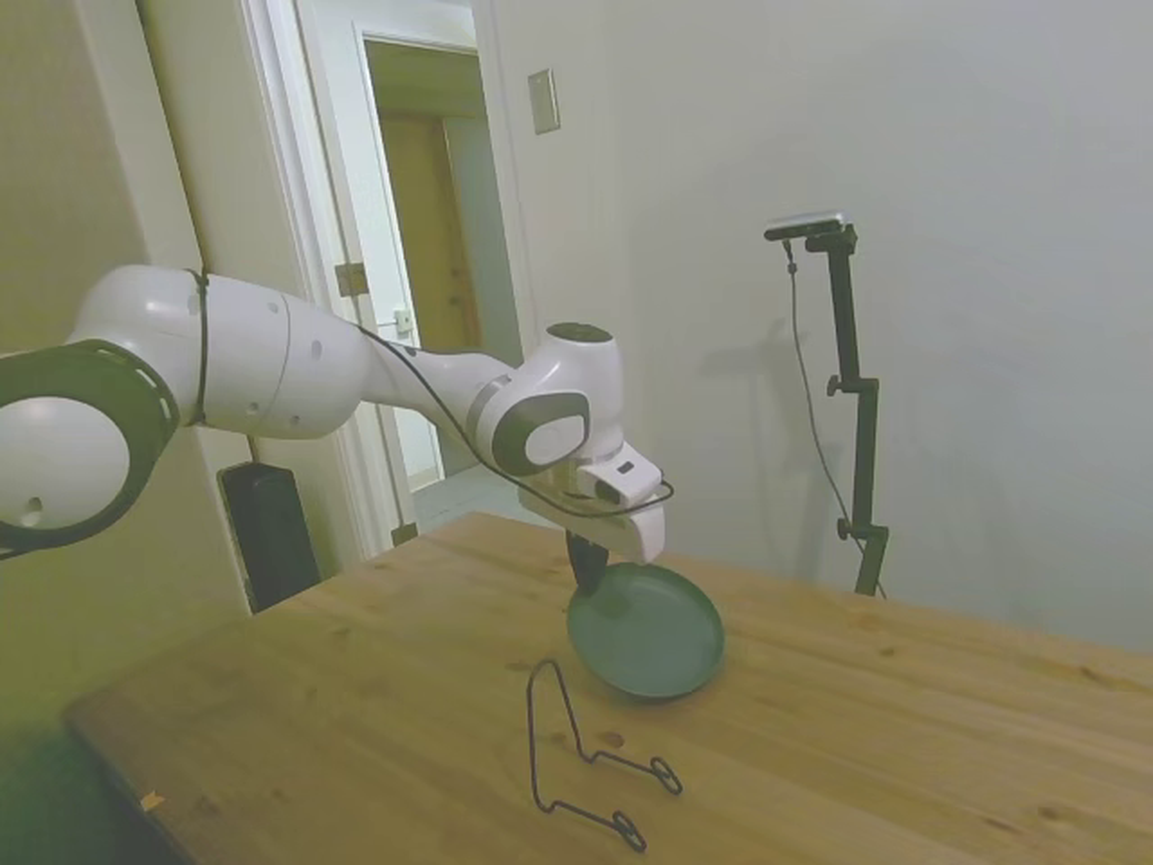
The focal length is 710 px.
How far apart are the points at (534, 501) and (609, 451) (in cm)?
15.8
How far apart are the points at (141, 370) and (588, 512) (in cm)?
49.1
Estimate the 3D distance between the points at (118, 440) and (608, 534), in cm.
51.5
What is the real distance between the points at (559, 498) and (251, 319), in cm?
43.6
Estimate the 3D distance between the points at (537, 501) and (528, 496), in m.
0.015
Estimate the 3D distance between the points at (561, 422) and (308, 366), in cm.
25.0
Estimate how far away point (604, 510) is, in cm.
78.8
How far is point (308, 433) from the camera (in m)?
0.529
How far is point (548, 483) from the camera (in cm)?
83.7
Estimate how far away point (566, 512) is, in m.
0.832
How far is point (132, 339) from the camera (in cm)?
42.9
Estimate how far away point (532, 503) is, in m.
0.871
